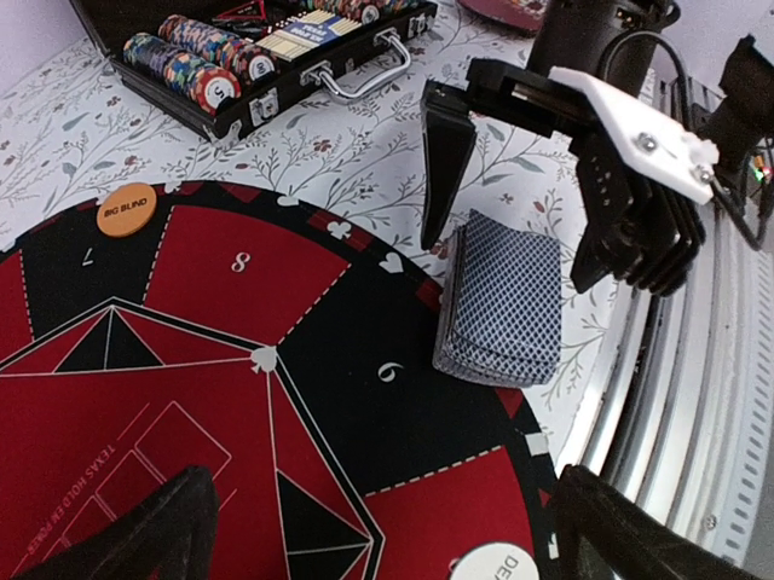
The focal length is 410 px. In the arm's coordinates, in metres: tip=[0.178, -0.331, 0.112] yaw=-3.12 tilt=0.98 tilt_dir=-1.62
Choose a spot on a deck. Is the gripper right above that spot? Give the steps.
Deck: at (506, 296)
Spot straight below the gripper: (365, 497)
Error right in the picture ~ 0.069 m
Error up in the picture ~ 0.096 m
Picture right, in the arm's axes = (cos(yaw), sin(yaw)) = (cos(-3.12), sin(-3.12)) = (-1.000, -0.022)
Picture up, in the arm's axes = (-sin(yaw), cos(yaw)) = (0.022, -1.000)
Move = error right * picture right + error up * picture up = 0.069 * (-1.000, -0.022) + 0.096 * (0.022, -1.000) = (-0.067, -0.098) m
Target = tip + move = (0.178, -0.331) + (-0.067, -0.098) = (0.111, -0.429) m
Length of the move = sqrt((-0.067)**2 + (-0.098)**2) = 0.119 m
Lined up (within 0.02 m)? 0.119 >= 0.02, so no
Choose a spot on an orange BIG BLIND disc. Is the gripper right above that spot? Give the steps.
Orange BIG BLIND disc: at (127, 208)
Spot straight below the gripper: (365, 497)
Error right in the picture ~ -0.172 m
Error up in the picture ~ 0.170 m
Picture right, in the arm's axes = (cos(yaw), sin(yaw)) = (cos(-3.12), sin(-3.12)) = (-1.000, -0.022)
Picture up, in the arm's axes = (-sin(yaw), cos(yaw)) = (0.022, -1.000)
Move = error right * picture right + error up * picture up = -0.172 * (-1.000, -0.022) + 0.170 * (0.022, -1.000) = (0.176, -0.166) m
Target = tip + move = (0.178, -0.331) + (0.176, -0.166) = (0.354, -0.497) m
Length of the move = sqrt(0.176**2 + (-0.166)**2) = 0.242 m
Lined up (within 0.02 m)? 0.242 >= 0.02, so no
